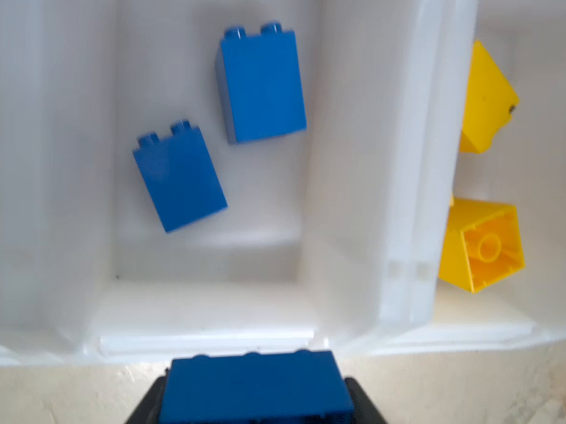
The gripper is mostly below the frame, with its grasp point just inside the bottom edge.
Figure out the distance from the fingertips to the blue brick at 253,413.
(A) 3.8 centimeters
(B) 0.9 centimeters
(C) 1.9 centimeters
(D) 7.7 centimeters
C
